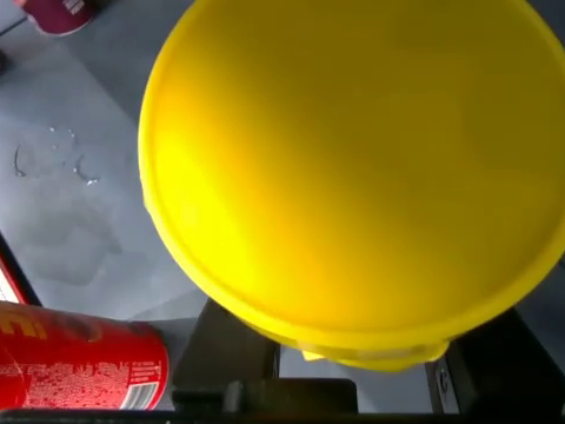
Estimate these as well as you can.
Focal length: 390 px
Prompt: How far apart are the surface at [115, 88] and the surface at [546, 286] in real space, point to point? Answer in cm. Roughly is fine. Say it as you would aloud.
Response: thirty-nine centimetres

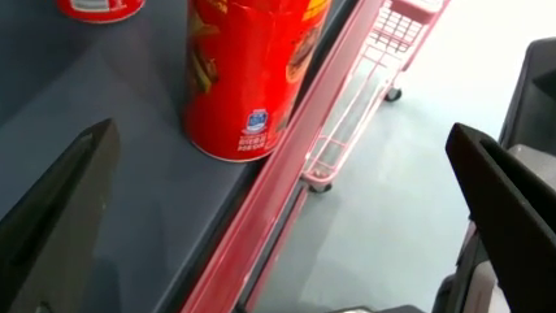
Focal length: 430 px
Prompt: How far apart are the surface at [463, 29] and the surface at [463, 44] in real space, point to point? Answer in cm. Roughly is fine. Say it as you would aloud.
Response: ten centimetres

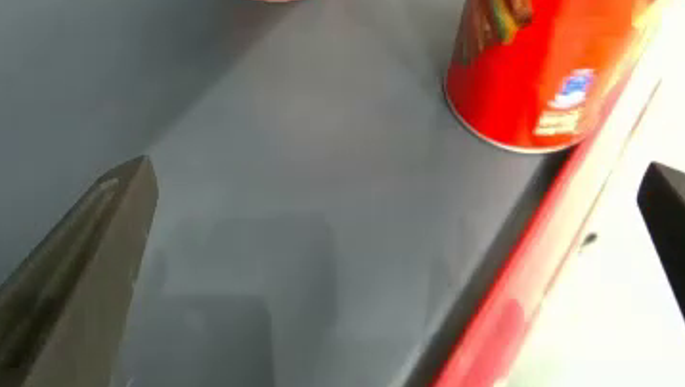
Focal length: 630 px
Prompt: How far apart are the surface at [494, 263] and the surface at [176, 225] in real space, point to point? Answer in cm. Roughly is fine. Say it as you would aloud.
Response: thirteen centimetres

